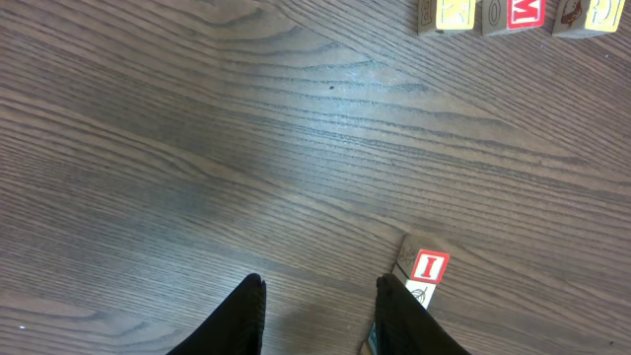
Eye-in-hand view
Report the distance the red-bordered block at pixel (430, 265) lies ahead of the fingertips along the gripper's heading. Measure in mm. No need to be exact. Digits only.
146

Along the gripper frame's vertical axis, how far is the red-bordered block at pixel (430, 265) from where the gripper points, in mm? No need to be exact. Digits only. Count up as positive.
-119

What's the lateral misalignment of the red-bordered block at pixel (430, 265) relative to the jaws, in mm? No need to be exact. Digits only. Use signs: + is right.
+99

